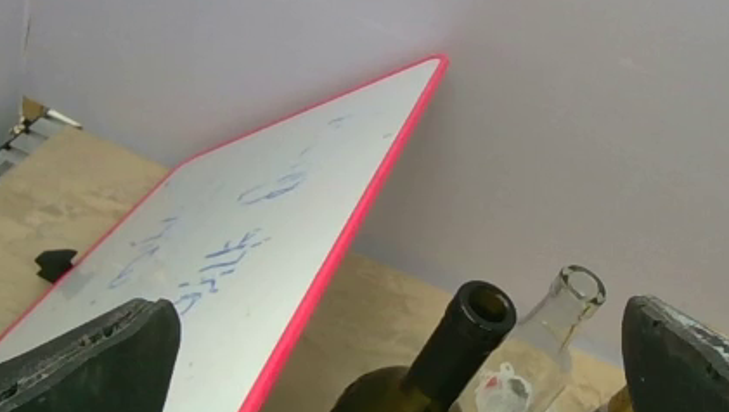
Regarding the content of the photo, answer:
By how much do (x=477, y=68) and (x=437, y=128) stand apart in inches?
2.74

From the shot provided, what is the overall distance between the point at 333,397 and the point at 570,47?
0.340 meters

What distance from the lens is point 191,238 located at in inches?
20.05

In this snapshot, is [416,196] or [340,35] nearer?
[340,35]

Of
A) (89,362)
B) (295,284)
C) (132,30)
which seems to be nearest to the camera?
(89,362)

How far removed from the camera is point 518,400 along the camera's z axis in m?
0.451

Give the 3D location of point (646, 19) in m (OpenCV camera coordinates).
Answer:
(0.211, -0.139, 0.534)

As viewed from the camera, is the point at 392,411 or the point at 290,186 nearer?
the point at 392,411

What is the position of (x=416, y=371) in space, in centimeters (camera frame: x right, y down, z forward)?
(2.6, 7.8, 35.5)

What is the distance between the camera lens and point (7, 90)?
0.729 meters

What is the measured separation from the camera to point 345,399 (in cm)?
38.9

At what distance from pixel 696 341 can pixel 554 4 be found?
1.584 feet

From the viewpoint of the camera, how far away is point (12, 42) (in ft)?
2.289

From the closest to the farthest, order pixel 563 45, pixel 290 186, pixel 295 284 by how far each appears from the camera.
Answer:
1. pixel 295 284
2. pixel 290 186
3. pixel 563 45

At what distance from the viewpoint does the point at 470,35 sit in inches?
22.96

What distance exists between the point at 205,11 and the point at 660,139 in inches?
15.60

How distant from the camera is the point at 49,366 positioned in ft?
0.357

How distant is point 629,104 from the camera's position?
22.71 inches

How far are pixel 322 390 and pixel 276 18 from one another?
31.0 centimetres

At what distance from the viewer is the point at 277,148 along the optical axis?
0.594 m

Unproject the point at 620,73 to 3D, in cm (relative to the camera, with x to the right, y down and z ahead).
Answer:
(20.2, -10.4, 56.5)

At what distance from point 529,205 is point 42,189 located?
0.430m

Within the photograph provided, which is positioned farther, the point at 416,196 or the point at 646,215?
the point at 416,196
